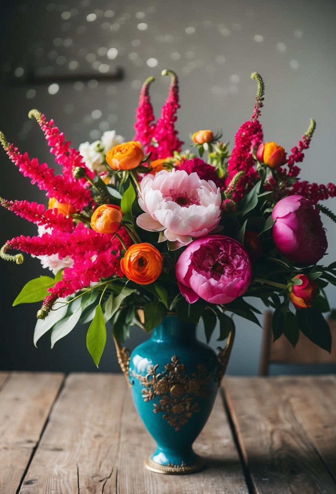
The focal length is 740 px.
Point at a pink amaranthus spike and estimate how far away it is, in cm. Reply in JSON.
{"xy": [247, 147], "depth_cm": 113.2}
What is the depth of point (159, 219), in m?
1.057
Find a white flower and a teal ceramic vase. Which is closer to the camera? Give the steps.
White flower: at (178, 206), depth ≈ 104.9 cm
Teal ceramic vase: at (174, 391), depth ≈ 117.9 cm
Compare the depths: 104.9 < 117.9
Closer to the camera: white flower
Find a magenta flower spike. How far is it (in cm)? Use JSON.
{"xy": [167, 124], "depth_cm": 124.6}
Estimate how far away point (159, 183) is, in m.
1.078
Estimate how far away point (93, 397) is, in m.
1.605
